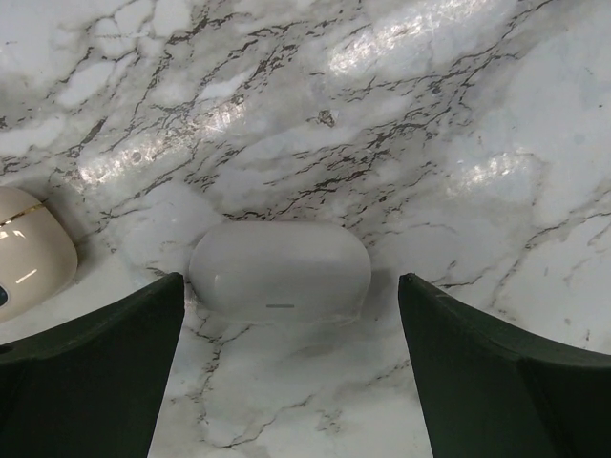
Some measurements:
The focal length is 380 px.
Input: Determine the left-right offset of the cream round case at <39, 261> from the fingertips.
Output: I'd say 9 cm left.
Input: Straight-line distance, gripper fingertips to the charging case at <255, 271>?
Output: Something like 2 cm.
